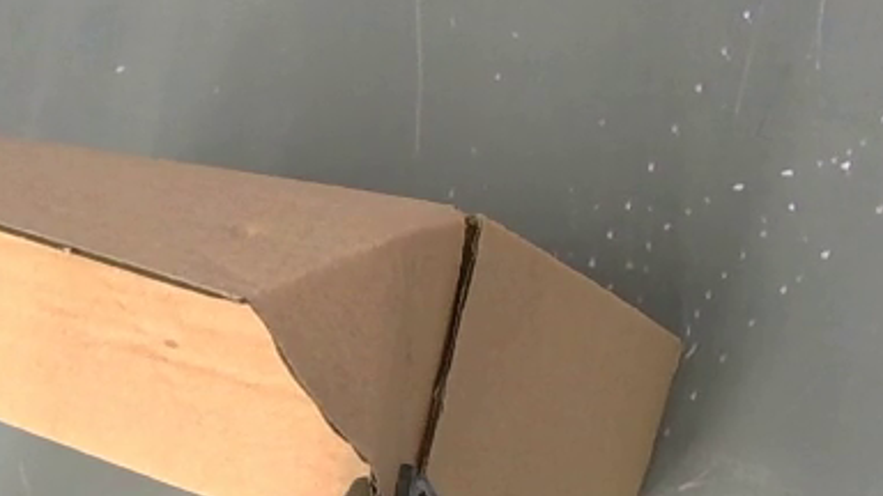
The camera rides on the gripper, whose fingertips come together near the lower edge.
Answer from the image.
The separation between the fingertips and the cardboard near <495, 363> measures 51 mm.
